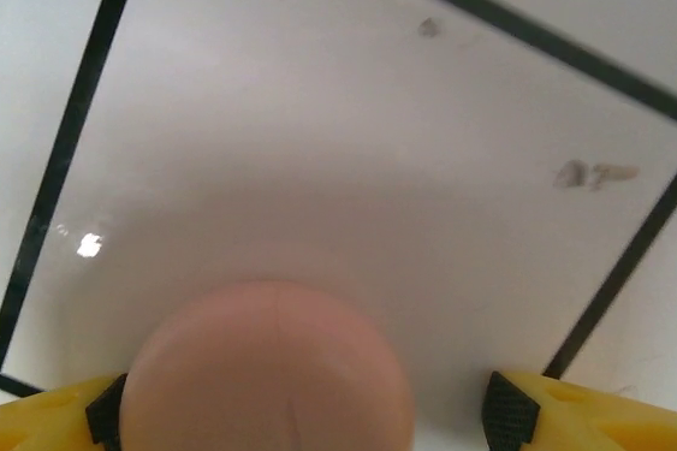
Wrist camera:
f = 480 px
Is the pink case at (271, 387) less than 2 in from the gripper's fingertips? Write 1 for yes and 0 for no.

1

